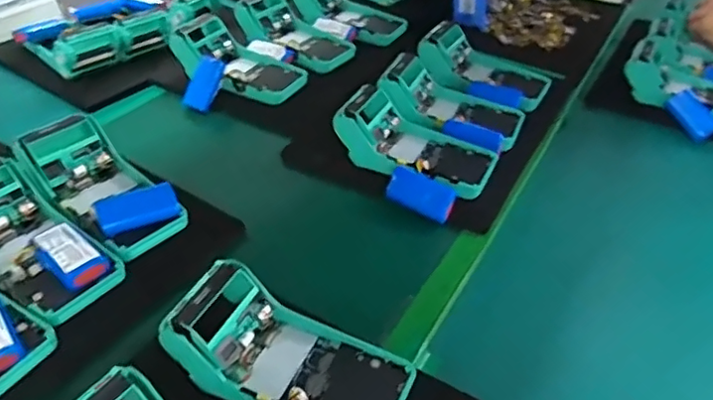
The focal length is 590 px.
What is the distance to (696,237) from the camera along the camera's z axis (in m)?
0.872

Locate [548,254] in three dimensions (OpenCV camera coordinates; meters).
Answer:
(0.332, 0.094, 1.006)

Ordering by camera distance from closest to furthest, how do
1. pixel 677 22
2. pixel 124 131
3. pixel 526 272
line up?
pixel 124 131 < pixel 677 22 < pixel 526 272

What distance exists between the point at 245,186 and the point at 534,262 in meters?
0.538

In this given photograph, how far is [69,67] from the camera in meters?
0.805

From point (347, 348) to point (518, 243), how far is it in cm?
63.8

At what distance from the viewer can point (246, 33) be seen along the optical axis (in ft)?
2.810

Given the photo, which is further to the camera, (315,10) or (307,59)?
(315,10)

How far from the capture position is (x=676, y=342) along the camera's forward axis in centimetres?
97.2

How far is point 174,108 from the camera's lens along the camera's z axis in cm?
76.6

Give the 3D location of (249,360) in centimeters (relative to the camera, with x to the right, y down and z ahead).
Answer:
(-7.8, 11.9, 44.7)

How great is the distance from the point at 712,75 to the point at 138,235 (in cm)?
80.5

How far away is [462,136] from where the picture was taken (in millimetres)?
662

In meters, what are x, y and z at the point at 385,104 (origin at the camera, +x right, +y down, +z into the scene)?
(0.034, -0.109, 0.669)

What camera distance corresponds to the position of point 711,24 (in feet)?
2.940

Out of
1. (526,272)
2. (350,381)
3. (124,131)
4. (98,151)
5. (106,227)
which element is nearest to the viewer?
(350,381)

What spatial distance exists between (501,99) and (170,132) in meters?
0.424

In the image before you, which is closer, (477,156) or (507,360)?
(477,156)

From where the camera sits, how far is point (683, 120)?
758 mm

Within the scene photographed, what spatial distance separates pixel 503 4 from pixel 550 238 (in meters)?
0.406

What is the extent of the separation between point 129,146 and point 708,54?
851 millimetres

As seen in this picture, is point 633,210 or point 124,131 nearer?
point 124,131

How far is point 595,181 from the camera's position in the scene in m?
0.897
